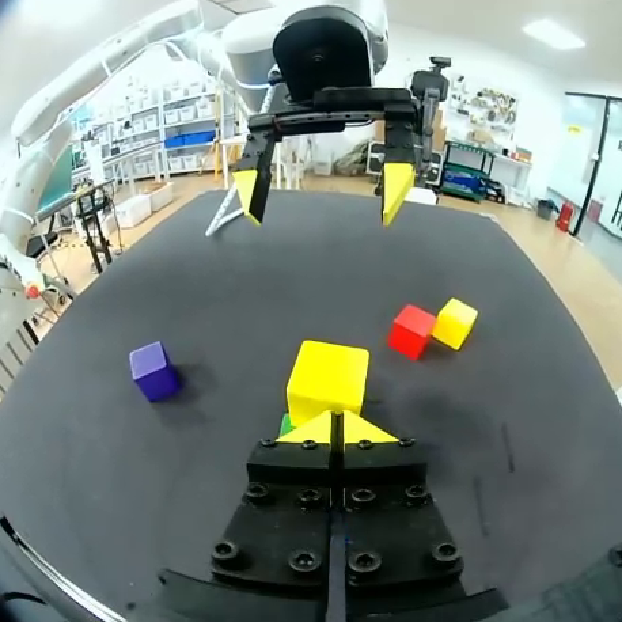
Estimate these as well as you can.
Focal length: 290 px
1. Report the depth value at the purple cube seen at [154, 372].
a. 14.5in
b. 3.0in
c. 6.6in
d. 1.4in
c
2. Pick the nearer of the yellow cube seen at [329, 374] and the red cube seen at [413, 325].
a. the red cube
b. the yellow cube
b
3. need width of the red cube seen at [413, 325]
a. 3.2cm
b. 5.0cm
a
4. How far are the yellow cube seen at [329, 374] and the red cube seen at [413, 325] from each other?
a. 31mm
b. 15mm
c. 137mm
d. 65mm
c
